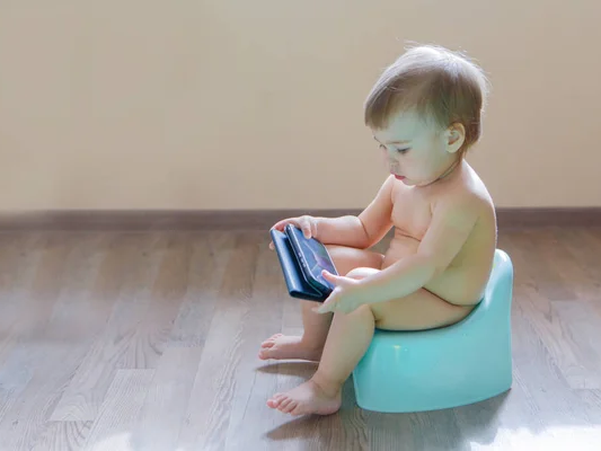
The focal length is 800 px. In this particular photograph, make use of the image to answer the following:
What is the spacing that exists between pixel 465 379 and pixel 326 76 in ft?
3.15

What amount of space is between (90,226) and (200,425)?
0.98 metres

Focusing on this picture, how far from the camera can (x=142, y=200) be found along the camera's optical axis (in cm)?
209

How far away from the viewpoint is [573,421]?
4.10 feet

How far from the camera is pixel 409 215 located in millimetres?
1309

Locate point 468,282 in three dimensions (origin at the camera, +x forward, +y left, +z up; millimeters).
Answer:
(1258, -263, -89)

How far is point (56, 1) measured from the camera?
1.94 m

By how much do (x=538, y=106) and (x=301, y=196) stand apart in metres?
0.64

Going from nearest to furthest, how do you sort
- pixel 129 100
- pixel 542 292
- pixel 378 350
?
pixel 378 350 → pixel 542 292 → pixel 129 100

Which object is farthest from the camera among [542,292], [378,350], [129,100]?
[129,100]

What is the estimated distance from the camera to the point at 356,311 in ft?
4.03

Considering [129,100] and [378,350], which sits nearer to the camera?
[378,350]

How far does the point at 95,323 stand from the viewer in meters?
1.59

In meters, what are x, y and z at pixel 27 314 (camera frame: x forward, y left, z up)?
(1.63, 0.56, -0.18)

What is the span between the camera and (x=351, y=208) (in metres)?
2.08

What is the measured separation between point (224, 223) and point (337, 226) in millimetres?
740

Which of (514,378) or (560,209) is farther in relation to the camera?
(560,209)

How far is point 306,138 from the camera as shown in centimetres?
203

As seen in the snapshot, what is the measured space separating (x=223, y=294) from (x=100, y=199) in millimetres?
560

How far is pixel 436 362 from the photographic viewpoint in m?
1.25

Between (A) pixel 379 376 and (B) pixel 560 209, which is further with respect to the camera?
(B) pixel 560 209

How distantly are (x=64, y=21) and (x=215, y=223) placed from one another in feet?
2.06

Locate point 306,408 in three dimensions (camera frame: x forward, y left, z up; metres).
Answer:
(1.25, -0.01, -0.29)
